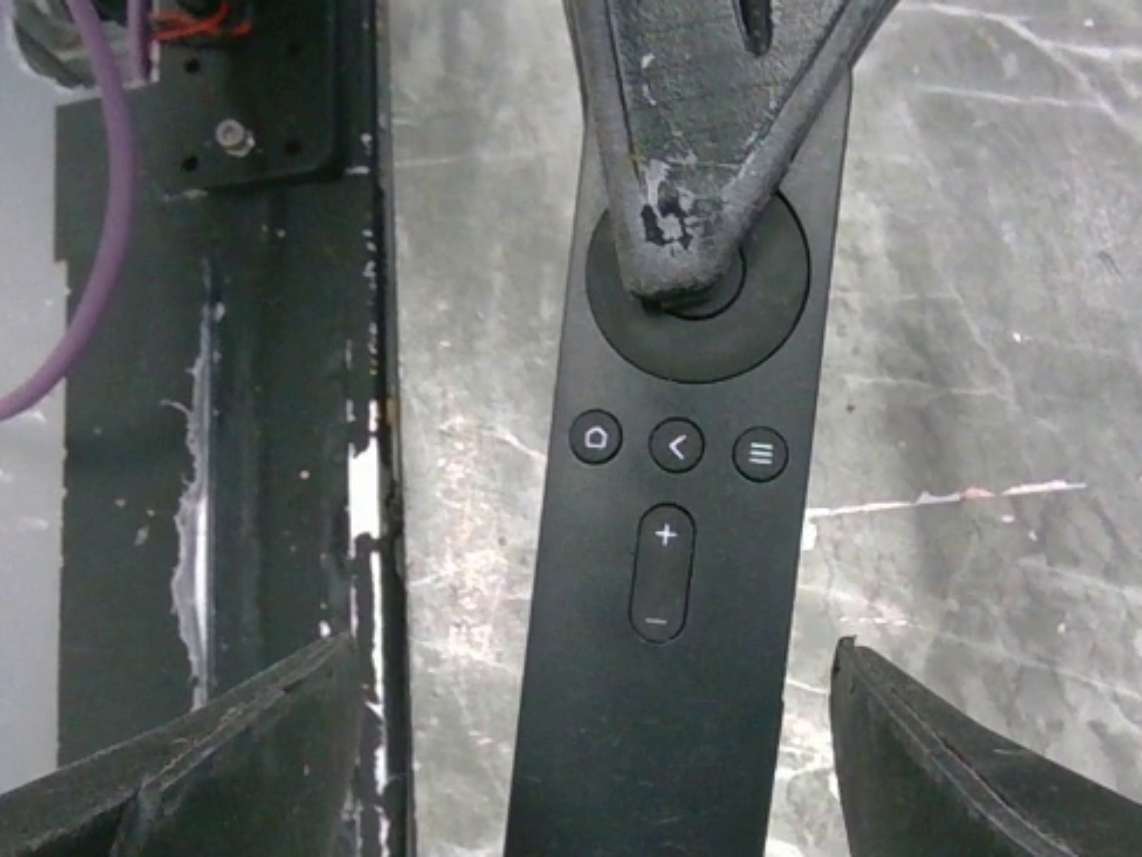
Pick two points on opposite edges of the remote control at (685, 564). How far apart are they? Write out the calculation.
Physical span ≈ 3.7 cm
Edges: (540, 548), (793, 577)
Span in pixels = √((793 − 540)² + (577 − 548)²) = 255 px
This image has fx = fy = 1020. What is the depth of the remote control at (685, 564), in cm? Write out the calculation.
Distance from the camera = focal length × physical span ÷ span in pixels = 1020 × 3.7 ÷ 255 = 14.8 cm
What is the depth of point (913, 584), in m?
0.314
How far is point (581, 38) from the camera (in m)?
0.139
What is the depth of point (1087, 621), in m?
0.304
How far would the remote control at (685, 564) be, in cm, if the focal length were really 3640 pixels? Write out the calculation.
Distance from the camera = focal length × physical span ÷ span in pixels = 3640 × 3.7 ÷ 255 = 52.8 cm
